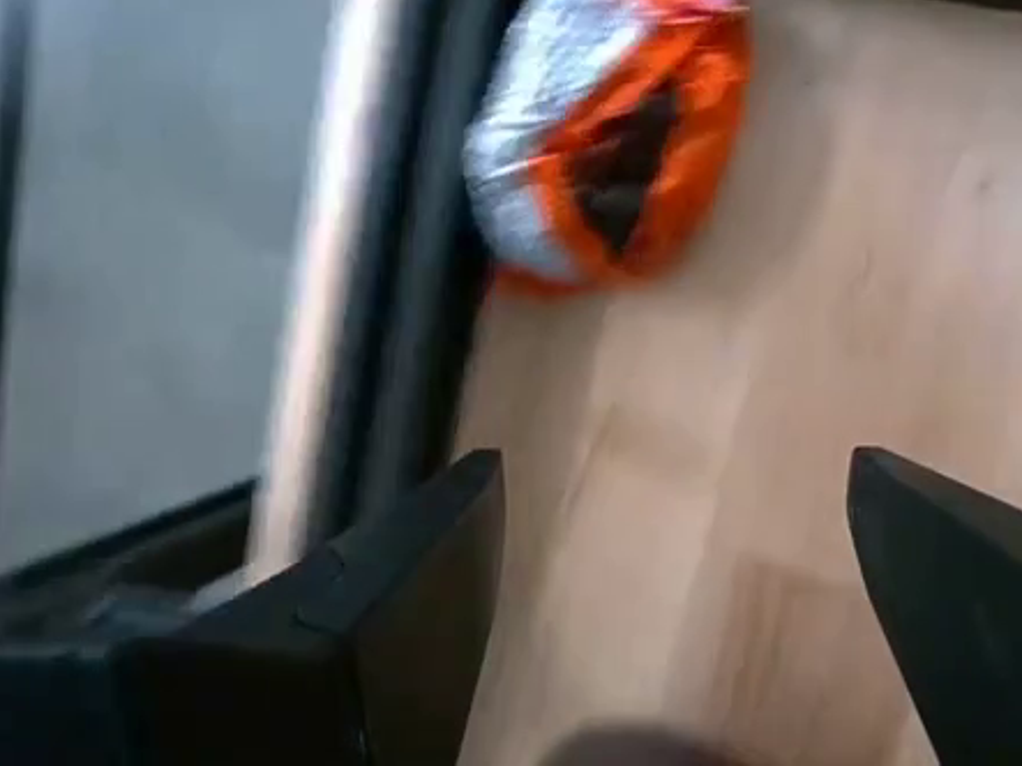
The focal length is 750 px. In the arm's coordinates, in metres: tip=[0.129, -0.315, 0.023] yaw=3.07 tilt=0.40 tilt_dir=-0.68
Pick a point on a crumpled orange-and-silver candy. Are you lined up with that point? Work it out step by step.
Crumpled orange-and-silver candy: pixel (607, 125)
Going straight down, the gripper lands at: (725, 431)
Offset right in the picture ≈ -0.015 m
Offset up in the picture ≈ 0.052 m
Picture right, in the arm's axes = (cos(yaw), sin(yaw)) = (cos(3.07), sin(3.07)) = (-0.997, 0.072)
Picture up, in the arm's axes = (-sin(yaw), cos(yaw)) = (-0.072, -0.997)
Move = offset right × picture right + offset up × picture up = -0.015 × (-0.997, 0.072) + 0.052 × (-0.072, -0.997) = (0.011, -0.053) m
Goal = tip + move = (0.129, -0.315) + (0.011, -0.053) = (0.140, -0.368) m
Distance to move = √(0.011² + (-0.053)²) = 0.054 m
Lined up (within 0.02 m)? 0.054 ≥ 0.02, so no
